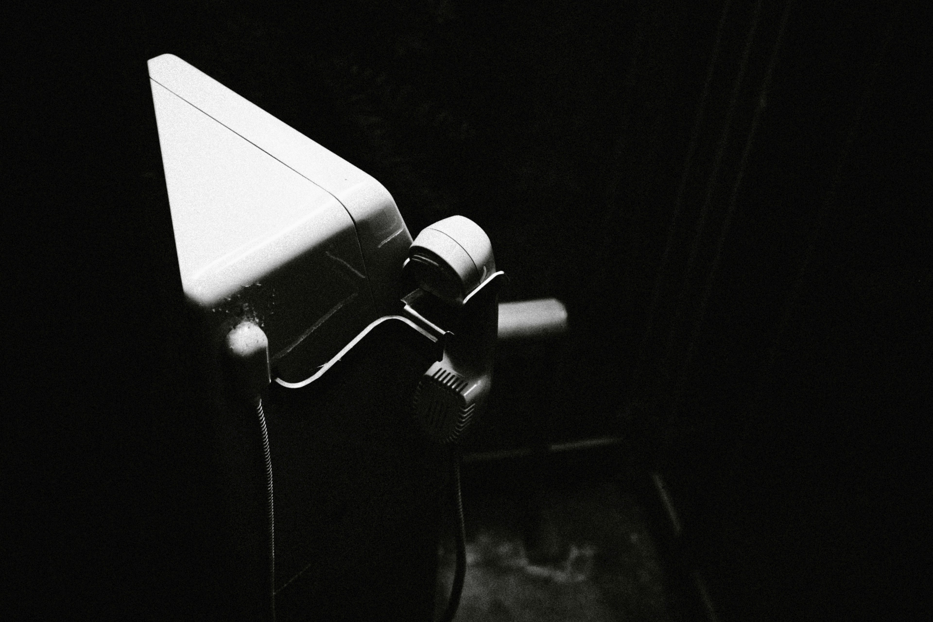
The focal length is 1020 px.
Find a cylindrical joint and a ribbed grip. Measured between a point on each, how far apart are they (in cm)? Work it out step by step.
Cylindrical joint: at (451, 258), depth ≈ 70.1 cm
Ribbed grip: at (443, 405), depth ≈ 75.6 cm
Gap across the image ≈ 10.6 cm
Depth gap = 75.6 - 70.1 = 5.5 cm
Straight-line distance = √(gap across the image² + depth gap²) = √(10.6² + 5.5²) = 11.9 cm
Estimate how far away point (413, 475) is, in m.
0.86
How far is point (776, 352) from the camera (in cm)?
94.7
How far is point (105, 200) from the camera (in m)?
0.48
